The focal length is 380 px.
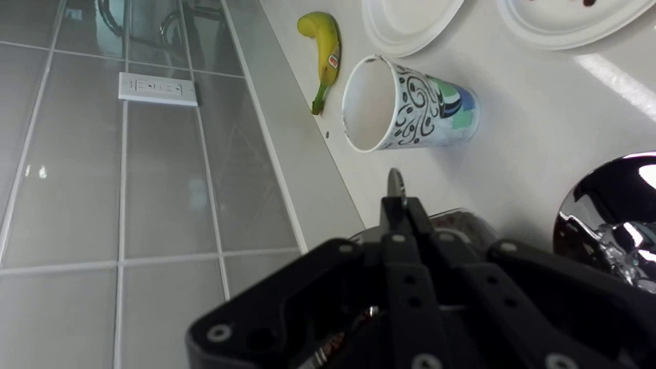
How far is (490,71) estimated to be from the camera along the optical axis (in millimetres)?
358

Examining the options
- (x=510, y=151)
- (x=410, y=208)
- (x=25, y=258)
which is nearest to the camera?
(x=410, y=208)

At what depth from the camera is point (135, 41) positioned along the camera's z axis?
27.14 inches

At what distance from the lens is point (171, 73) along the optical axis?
25.96 inches

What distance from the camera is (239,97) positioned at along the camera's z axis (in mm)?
674

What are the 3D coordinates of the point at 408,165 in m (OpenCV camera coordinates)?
(0.095, -0.025, 0.461)

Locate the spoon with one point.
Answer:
(395, 183)

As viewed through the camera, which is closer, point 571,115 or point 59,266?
point 571,115

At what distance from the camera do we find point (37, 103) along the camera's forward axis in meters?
0.510

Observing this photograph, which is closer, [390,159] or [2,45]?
[390,159]

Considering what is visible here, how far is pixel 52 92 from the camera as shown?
53.2cm

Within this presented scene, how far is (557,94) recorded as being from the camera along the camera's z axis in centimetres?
30.1

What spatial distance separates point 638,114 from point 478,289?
245 millimetres

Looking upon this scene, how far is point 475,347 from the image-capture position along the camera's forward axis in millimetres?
83

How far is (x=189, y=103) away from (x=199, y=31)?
271mm

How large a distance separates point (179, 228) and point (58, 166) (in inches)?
6.47

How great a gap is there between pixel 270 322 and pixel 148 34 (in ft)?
2.575

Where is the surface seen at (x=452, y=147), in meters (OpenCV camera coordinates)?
(0.128, -0.041, 0.398)
